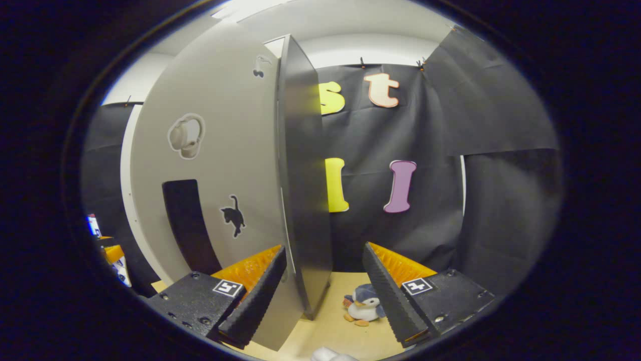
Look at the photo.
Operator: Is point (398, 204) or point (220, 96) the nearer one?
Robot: point (220, 96)
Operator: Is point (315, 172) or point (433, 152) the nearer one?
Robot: point (315, 172)
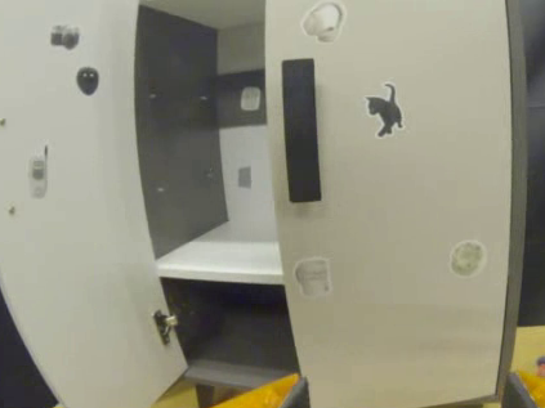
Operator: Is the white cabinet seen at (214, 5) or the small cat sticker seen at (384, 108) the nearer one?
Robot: small cat sticker
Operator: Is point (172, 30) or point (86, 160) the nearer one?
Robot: point (86, 160)
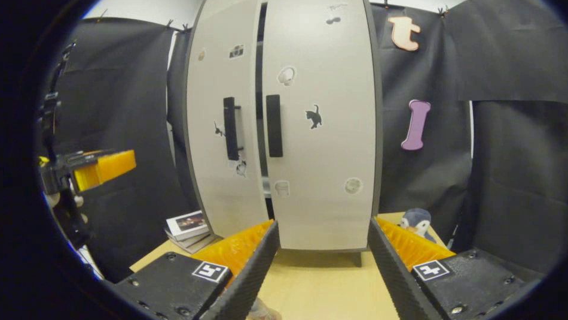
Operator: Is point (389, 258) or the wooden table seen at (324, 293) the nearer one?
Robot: point (389, 258)
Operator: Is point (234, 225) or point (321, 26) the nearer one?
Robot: point (321, 26)
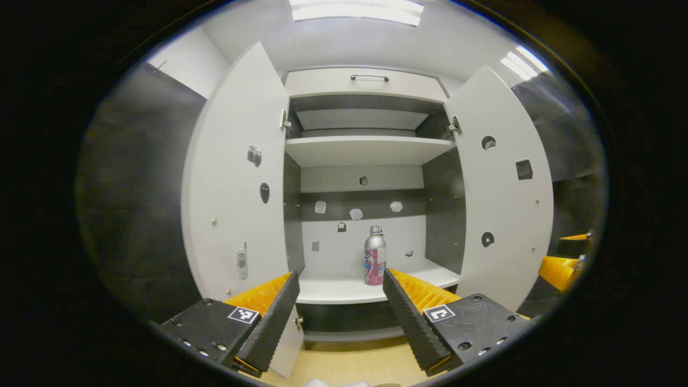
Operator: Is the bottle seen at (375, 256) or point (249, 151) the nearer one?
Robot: point (249, 151)
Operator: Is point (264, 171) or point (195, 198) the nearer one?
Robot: point (195, 198)
